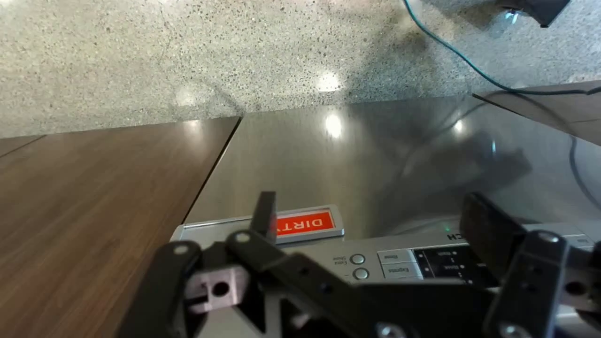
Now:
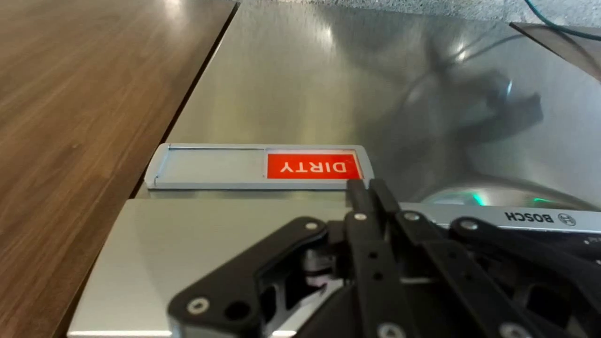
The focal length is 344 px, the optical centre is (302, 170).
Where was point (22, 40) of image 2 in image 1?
[74, 172]
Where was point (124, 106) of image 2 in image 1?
[151, 206]
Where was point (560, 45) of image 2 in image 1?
[522, 105]
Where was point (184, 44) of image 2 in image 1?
[198, 154]
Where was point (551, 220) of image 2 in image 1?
hidden
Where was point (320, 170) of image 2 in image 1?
[302, 226]
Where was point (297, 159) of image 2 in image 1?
[284, 221]
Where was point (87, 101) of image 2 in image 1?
[123, 207]
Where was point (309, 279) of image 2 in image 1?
moved
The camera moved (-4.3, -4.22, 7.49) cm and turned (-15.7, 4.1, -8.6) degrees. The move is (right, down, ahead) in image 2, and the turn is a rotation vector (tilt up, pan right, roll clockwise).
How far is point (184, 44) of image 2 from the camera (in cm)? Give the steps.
Same point in image 1: (198, 154)
Lens distortion: small
Without the rotation = (198, 154) rotated by (15.7, -4.1, 8.6) degrees = (175, 35)
Shift in x = 175 - 184 = -9 px, too small to triangulate
Estimated depth ≈ 52.3 cm
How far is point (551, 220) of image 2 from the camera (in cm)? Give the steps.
Same point in image 1: hidden, so can't triangulate
Estimated depth ≈ 24.6 cm
